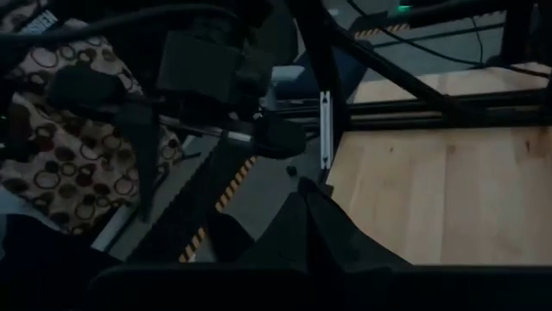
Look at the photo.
Q1. does the spot at pixel (340, 252) exceed 0.04 meters in distance from the camera
(Y/N)
A1. Y

Q2. I want to know how far the spot at pixel (288, 103) is from the camera.
A2. about 0.748 meters

Q3. From where this photo was taken, how far away is the spot at pixel (239, 82)?
A3. about 0.191 meters

Q4. How far is the spot at pixel (191, 78) from where the picture was taken?
A4. about 0.188 meters

Q5. What is the Euclidean distance between the spot at pixel (239, 82) and the spot at pixel (340, 252)?
A5. about 0.153 meters

Q6. How far back from the lens is the spot at pixel (62, 211)?
A6. about 1.763 meters

